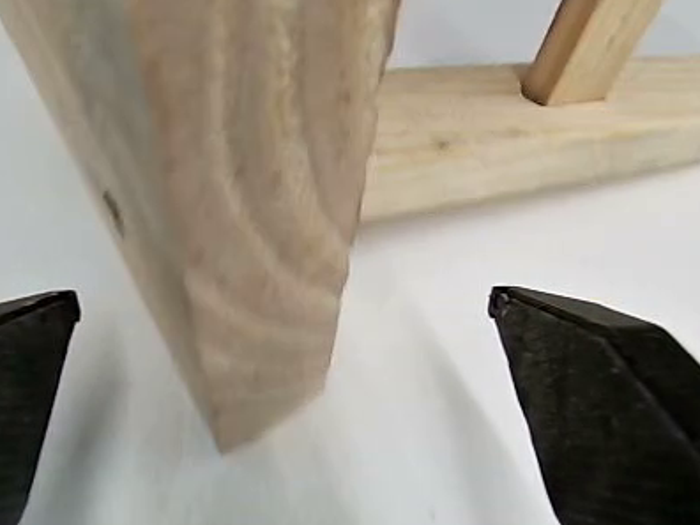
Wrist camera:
Work out which of the spot at pixel (225, 230) and the spot at pixel (585, 193) is closer to the camera.
Answer:
the spot at pixel (225, 230)
Compute the depth difference, the spot at pixel (407, 370) minus the spot at pixel (225, 2). Give it in centimeters. Round it.
Answer:
8 cm
Calculate the distance from the spot at pixel (423, 412) to the spot at pixel (225, 2). Give it in centimeters. Round it.
Answer:
10 cm
What's the straight distance from the spot at pixel (184, 472) over to the spot at pixel (430, 122)? Give it in centimeters. Round it.
Answer:
11 cm
